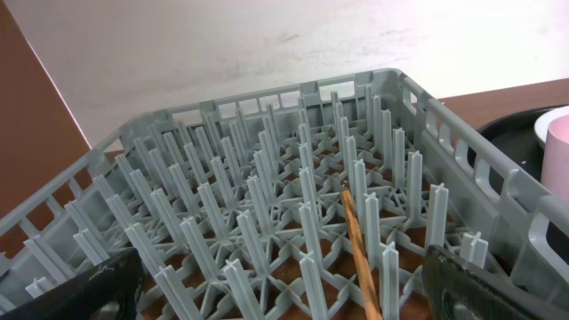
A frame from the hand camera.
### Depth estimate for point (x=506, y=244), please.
9.2 inches

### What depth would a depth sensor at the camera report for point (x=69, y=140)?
25.2 inches

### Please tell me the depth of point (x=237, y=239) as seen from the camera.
12.9 inches

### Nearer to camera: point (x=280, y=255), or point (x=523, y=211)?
point (x=523, y=211)

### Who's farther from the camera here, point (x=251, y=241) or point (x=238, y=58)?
point (x=238, y=58)

